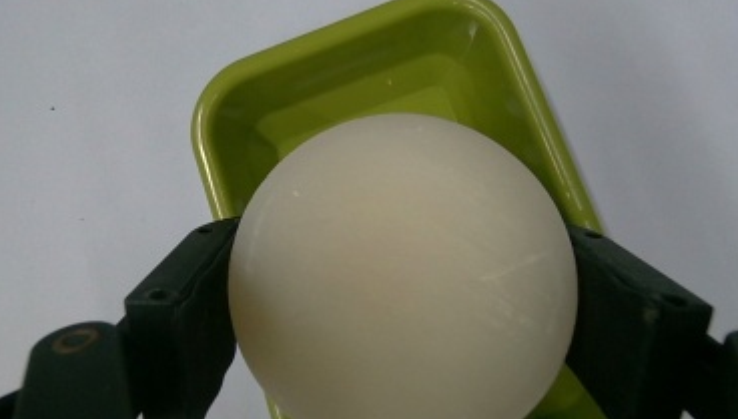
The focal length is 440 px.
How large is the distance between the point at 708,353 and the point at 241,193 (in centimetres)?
10.5

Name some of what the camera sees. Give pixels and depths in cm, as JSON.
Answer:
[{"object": "cream-white rounded soap bar", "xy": [402, 281], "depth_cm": 7.1}, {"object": "green soap dish", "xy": [365, 63], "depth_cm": 12.8}]

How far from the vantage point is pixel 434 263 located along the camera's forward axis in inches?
2.78

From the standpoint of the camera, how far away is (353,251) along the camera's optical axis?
0.071 m

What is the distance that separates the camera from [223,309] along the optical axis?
0.076 meters

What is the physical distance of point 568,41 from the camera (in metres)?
0.148

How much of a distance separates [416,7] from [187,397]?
0.104 meters

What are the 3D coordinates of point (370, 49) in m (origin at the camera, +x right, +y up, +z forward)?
(0.000, 0.045, 0.122)

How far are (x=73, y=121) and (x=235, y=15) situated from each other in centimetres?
7.4

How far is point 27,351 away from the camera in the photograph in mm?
149

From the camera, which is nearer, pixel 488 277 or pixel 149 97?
pixel 488 277

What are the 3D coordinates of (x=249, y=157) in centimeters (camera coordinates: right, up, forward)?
(-3.6, 1.6, 13.0)

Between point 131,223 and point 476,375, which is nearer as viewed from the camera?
point 476,375

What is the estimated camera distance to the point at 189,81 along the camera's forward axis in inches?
6.22

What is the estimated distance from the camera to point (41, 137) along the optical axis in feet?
0.526

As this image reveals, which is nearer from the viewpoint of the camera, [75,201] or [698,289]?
[698,289]

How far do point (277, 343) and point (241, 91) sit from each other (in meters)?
0.075

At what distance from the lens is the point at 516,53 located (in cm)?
11.0
